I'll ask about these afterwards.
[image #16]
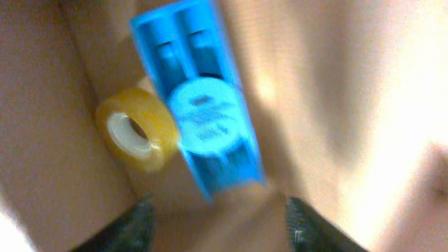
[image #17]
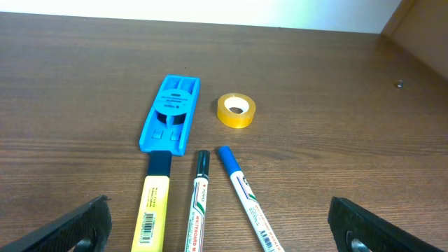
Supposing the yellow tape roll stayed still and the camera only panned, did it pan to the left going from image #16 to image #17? yes
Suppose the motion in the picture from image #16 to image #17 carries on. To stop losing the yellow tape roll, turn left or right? right
